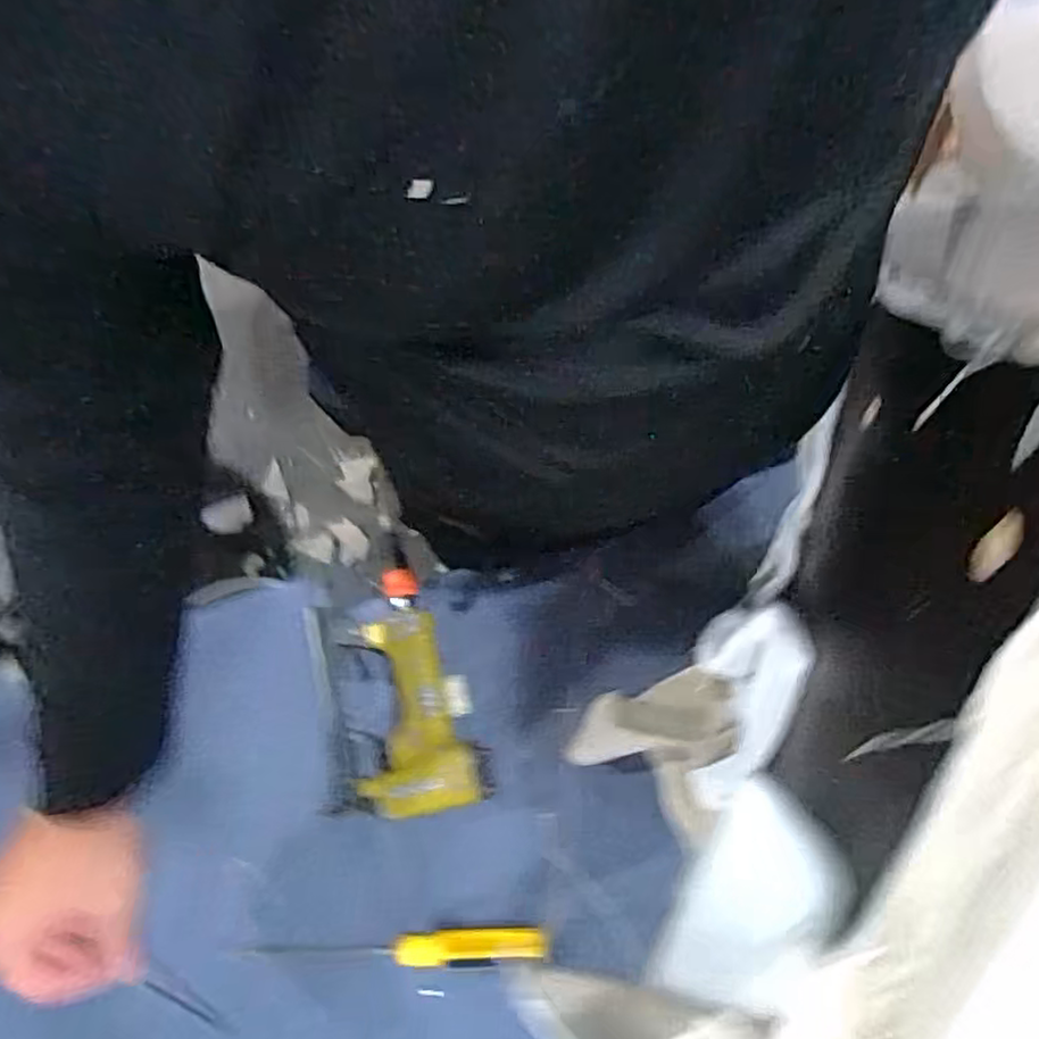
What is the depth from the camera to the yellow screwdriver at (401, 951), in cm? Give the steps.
Opposite edges: (257, 953), (547, 934)
Actual span across the view ≈ 23.7 cm
Span in pixels = √((547 − 257)² + (953 − 934)²) = 291 px
Focal length ≈ 750 px
Depth = focal length × actual span ÷ span in pixels = 750 × 23.7 ÷ 291 = 61.1 cm
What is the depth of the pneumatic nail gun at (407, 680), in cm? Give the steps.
Opposite edges: (392, 545), (444, 813)
Actual span across the view ≈ 23.7 cm
Span in pixels = √((444 − 392)² + (813 − 545)²) = 273 px
Depth = focal length × actual span ÷ span in pixels = 750 × 23.7 ÷ 273 = 65.1 cm
